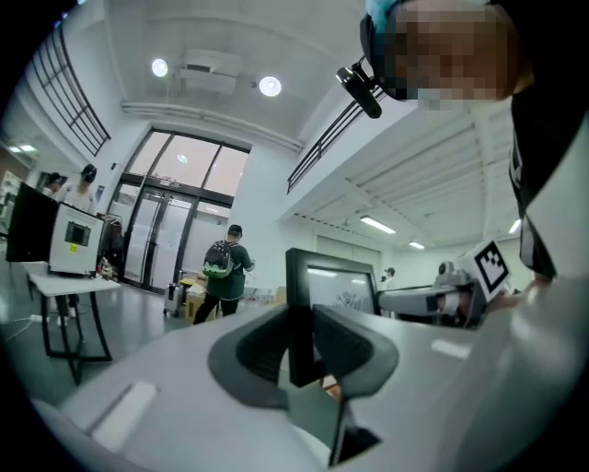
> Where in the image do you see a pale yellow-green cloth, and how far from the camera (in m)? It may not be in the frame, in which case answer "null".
null
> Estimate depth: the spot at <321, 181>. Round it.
1.8 m.
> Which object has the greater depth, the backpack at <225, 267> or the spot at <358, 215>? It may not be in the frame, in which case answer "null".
The spot at <358, 215>.
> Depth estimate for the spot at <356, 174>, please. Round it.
1.9 m.
